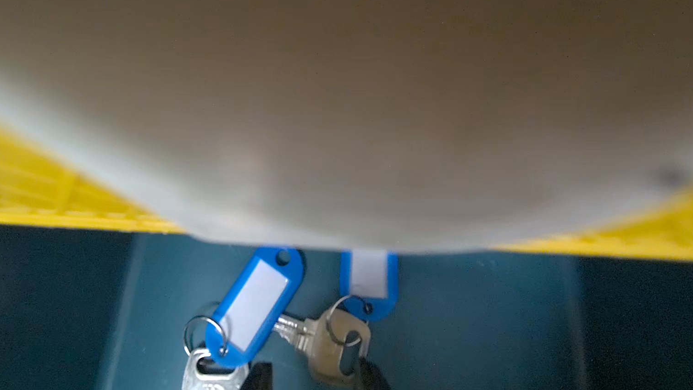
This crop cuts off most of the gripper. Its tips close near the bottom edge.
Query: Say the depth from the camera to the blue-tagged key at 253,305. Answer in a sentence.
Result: I'd estimate 12.9 cm.
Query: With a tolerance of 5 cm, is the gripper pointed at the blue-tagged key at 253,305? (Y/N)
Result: Y
